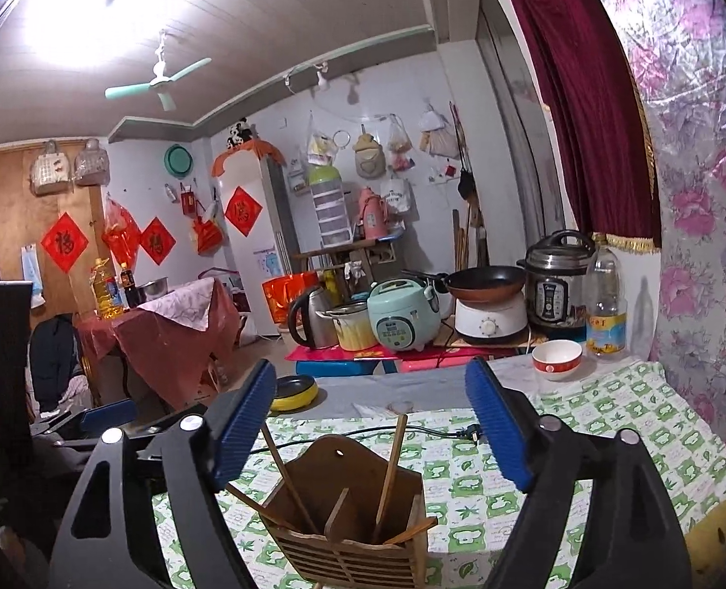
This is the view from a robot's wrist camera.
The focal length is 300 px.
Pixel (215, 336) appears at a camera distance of 179.5 centimetres.
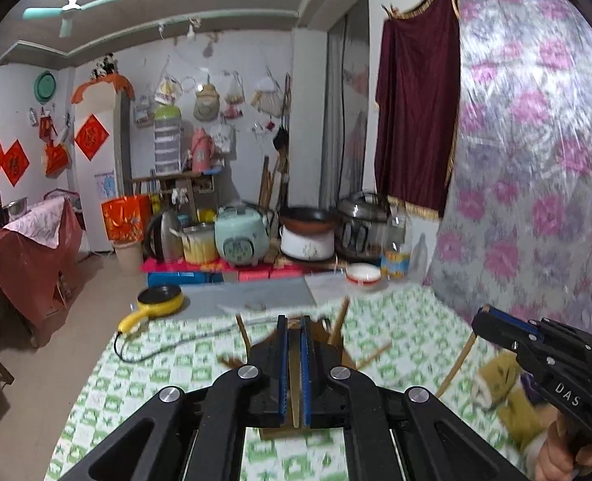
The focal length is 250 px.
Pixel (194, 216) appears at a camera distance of 193.2 centimetres.
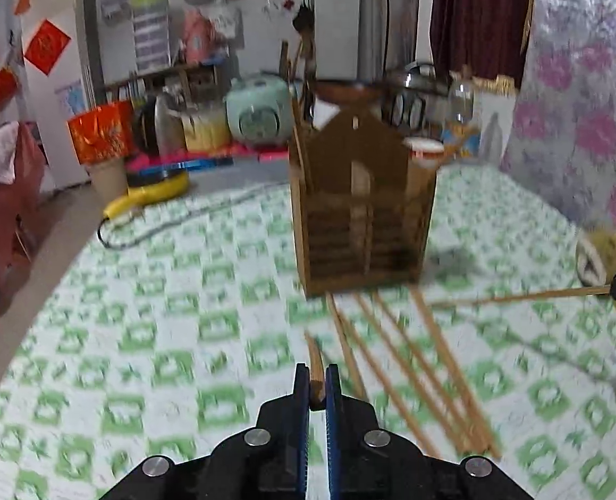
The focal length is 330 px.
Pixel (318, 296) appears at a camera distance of 36.0 centimetres.
